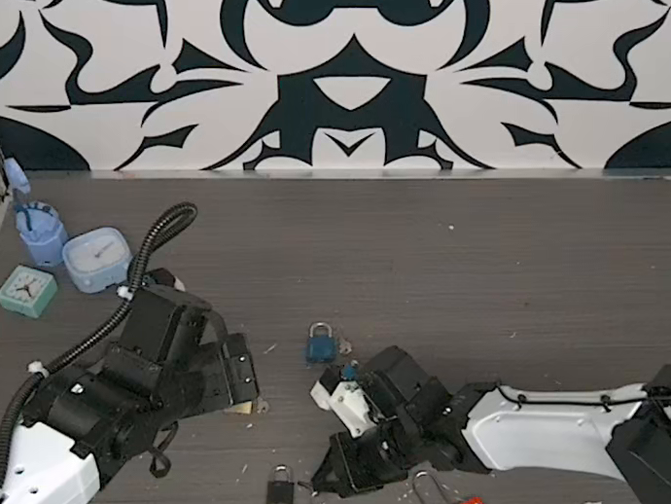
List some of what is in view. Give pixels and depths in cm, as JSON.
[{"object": "small black padlock", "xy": [281, 490], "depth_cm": 88.8}, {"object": "blue padlock", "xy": [320, 349], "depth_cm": 101.7}, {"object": "blue pen holder", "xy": [43, 231], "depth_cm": 106.1}, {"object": "green small clock", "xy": [26, 290], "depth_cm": 105.7}]
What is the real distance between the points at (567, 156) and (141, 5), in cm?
74.6
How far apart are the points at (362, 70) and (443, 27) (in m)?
0.139
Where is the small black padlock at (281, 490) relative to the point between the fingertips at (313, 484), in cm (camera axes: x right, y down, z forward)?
-3.9, 0.8, 0.1
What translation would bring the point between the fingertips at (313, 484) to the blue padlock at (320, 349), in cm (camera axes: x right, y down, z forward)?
0.9, -14.5, 12.9
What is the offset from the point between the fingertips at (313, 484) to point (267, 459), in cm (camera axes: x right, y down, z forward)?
-5.7, -2.0, 3.3
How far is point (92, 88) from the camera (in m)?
1.149
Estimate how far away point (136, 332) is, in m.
0.595
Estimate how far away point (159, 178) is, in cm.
126.3
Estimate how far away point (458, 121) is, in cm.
122.0
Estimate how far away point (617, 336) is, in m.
1.048
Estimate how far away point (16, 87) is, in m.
1.144
